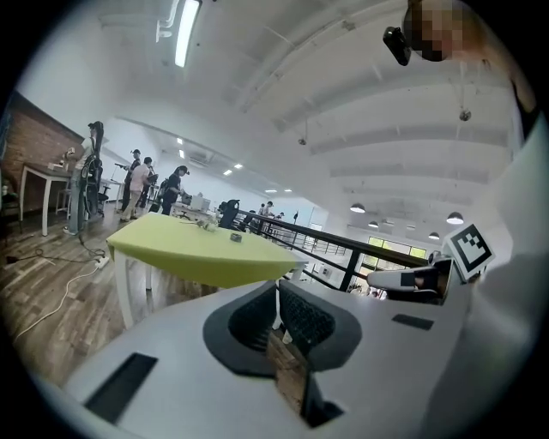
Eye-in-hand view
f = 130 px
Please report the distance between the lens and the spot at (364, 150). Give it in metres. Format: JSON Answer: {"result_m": 3.07}
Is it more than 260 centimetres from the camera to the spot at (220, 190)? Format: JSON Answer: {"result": true}
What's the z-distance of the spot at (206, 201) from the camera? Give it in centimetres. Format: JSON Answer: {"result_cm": 244}
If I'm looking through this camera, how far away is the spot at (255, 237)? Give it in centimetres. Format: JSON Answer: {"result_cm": 133}
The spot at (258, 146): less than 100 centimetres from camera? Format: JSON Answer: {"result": false}
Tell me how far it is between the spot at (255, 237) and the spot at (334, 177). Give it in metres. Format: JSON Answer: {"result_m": 4.81}
